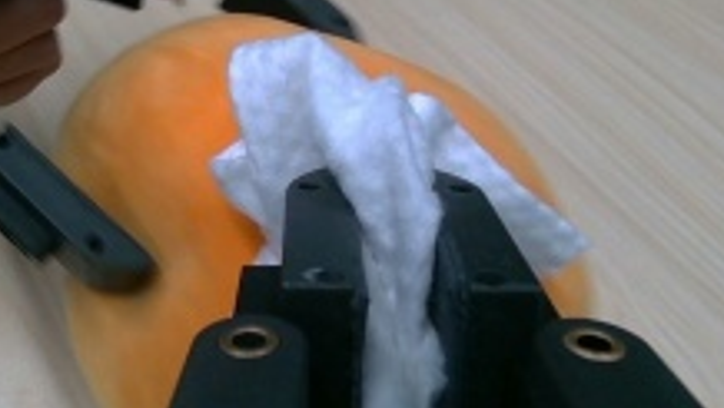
[request] Which has the lower depth value, the point at x=559, y=150 or the crumpled white wipe located at x=333, y=124?
[reply] crumpled white wipe located at x=333, y=124
[request] Depth to the toy located at x=151, y=157, please. (Unit: centimeters) Leave out the unit.
[reply] 12
[request] how far away is the point at x=144, y=11 from the camera in this shot
(Unit: centimeters) Leave out the unit.
[reply] 34
[request] Q: distance between the toy located at x=151, y=157 and the crumpled white wipe located at x=333, y=124? (Unit: centimeters) Leave out the unit.
[reply] 4
[request] Depth-wise, the point at x=141, y=233 or the point at x=566, y=383: which comes first?
[reply] point at x=566, y=383
[request] For this image, is the point at x=639, y=230 less than 40 cm away from the camera? Return a boolean.
[reply] True
